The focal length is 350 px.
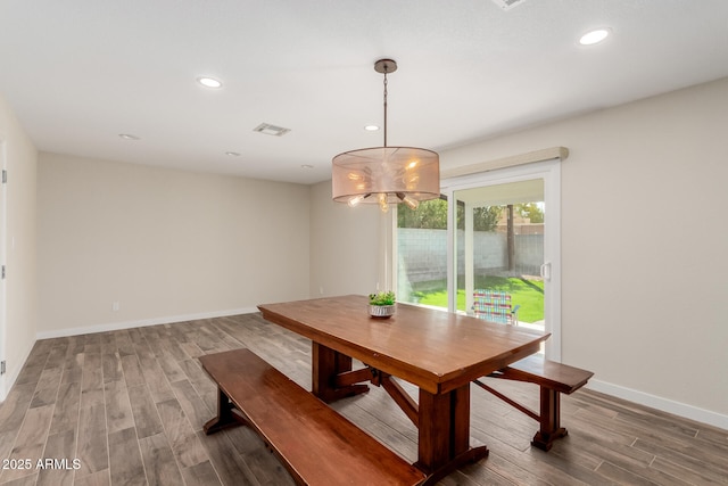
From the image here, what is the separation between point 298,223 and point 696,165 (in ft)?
19.3

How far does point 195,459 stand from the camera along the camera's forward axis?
2.09 m

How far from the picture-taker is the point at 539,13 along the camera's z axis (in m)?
1.79

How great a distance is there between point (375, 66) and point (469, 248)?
2.57 m

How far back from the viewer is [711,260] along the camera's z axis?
250 centimetres

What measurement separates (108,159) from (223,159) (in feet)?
5.56

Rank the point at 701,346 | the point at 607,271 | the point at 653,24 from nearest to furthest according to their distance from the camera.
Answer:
the point at 653,24
the point at 701,346
the point at 607,271

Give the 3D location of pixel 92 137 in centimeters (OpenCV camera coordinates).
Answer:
(-307, -120, 391)

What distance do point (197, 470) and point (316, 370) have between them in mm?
1113

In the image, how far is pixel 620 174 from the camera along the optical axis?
2.93m

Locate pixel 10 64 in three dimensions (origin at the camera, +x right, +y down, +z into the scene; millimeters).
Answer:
(-2339, -1183, 2285)

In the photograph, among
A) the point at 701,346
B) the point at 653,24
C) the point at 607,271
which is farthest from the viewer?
the point at 607,271

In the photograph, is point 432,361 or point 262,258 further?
point 262,258

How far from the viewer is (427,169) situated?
217 centimetres

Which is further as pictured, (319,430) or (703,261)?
(703,261)

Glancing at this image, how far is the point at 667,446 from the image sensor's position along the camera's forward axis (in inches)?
87.3

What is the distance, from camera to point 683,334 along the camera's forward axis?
8.57 ft

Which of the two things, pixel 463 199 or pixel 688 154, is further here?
pixel 463 199

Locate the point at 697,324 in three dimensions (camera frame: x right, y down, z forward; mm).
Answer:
(2468, 605, 2551)

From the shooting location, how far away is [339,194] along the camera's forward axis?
229 centimetres

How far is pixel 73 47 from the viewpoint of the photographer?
2.09 meters

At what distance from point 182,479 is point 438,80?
2998 mm

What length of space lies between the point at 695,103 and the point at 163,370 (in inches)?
203
